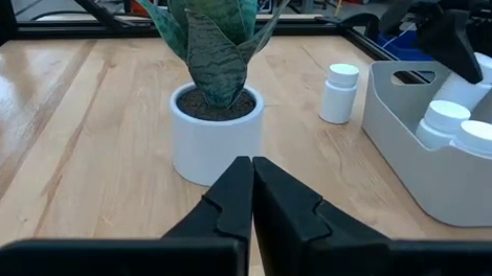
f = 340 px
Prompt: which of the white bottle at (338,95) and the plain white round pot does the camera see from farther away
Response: The white bottle.

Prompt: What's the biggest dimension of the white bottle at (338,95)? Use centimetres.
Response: Around 7.6 cm.

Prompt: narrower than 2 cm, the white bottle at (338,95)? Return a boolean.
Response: False

